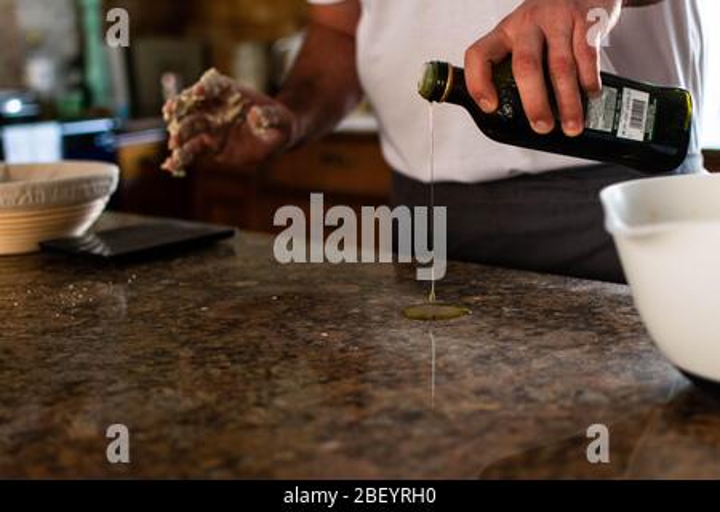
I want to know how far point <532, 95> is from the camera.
~125.9 centimetres.
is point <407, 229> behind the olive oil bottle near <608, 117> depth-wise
Yes.
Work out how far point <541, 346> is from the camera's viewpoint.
~126.1 centimetres.
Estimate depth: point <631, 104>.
~134.6 centimetres.
